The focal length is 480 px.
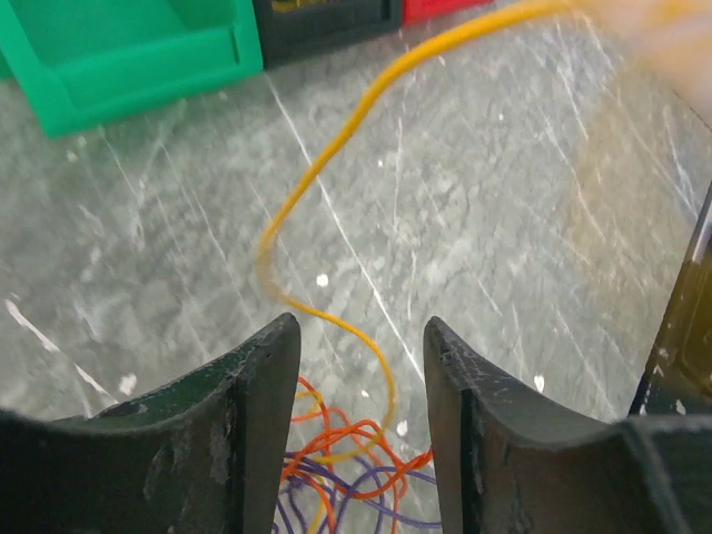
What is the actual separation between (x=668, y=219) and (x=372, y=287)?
0.320m

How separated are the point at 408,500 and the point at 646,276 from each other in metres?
0.284

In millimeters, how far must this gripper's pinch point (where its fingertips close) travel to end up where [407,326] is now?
145

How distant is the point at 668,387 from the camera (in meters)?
0.354

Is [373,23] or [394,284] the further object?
[373,23]

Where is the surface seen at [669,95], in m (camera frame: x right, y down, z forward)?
(0.353, -0.194, 0.520)

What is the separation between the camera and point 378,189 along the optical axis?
0.320 meters

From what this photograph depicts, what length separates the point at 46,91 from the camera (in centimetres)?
21.6

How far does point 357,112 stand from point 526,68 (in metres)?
0.198

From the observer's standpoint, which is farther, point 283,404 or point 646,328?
point 646,328

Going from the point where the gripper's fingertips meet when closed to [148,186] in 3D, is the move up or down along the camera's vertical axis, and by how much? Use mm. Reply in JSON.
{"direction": "up", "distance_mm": 62}

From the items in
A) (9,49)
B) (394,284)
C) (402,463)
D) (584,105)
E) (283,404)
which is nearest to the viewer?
(283,404)

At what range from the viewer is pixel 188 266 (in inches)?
10.08

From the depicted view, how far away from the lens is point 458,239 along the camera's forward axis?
330mm

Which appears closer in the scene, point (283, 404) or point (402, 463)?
point (283, 404)

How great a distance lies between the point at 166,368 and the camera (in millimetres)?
234

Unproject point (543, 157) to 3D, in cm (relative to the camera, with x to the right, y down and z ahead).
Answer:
(15.8, -9.2, 39.6)

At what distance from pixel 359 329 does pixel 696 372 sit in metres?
0.284

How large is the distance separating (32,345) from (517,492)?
0.759 ft

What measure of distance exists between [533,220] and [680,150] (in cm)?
25.4

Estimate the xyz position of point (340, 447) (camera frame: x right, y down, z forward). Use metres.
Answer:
(-0.008, 0.094, 0.250)

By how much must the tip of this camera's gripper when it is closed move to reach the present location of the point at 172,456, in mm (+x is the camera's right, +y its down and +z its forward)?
(-25, 6, -88)

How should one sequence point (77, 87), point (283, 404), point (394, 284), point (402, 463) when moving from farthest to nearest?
1. point (394, 284)
2. point (402, 463)
3. point (77, 87)
4. point (283, 404)

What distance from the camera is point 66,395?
0.216 metres

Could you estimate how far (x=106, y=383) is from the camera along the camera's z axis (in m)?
0.223

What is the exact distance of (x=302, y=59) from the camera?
314mm

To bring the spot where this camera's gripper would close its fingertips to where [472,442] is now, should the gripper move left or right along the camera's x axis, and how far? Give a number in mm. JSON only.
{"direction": "right", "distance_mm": 17}
